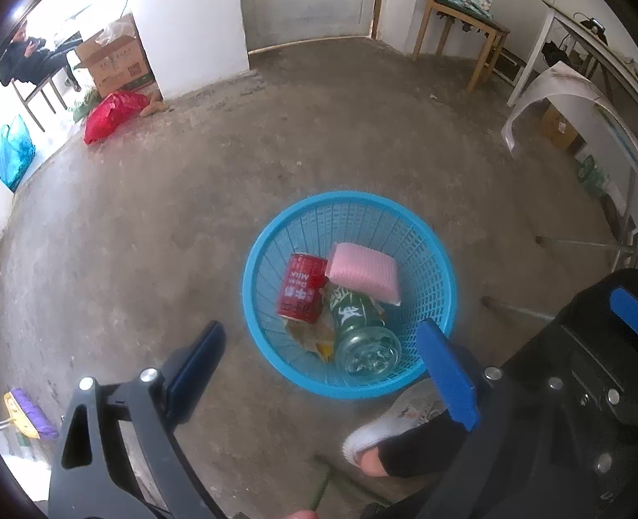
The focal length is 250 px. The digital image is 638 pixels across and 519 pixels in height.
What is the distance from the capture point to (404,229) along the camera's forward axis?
32.7 centimetres

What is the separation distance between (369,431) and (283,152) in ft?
2.19

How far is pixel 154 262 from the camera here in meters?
0.51

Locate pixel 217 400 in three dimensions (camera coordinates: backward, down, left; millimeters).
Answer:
(-400, 269, 193)

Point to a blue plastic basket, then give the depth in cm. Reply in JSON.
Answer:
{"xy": [423, 235], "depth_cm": 30.6}

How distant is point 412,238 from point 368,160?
1.251ft

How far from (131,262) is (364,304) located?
1.837 ft

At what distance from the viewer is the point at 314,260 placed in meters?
0.33

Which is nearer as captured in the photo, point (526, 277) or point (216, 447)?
point (216, 447)

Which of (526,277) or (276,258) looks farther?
(526,277)

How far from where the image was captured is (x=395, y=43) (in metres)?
0.99

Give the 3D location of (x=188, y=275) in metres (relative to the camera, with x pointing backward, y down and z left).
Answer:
(-0.497, 0.035, 0.282)

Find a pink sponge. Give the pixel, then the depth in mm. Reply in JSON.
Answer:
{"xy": [363, 271], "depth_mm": 321}

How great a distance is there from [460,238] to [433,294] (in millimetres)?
324

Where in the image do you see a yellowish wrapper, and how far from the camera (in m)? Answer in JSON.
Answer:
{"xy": [315, 340], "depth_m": 0.385}

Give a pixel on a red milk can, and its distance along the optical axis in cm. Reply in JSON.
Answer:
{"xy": [300, 288], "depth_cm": 32.2}

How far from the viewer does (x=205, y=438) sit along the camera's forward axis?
0.36m

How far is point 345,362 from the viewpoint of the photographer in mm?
239

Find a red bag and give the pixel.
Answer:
(113, 114)

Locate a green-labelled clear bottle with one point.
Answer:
[359,332]

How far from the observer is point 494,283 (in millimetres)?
504

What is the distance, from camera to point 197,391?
7.7 cm

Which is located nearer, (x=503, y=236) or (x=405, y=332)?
(x=405, y=332)
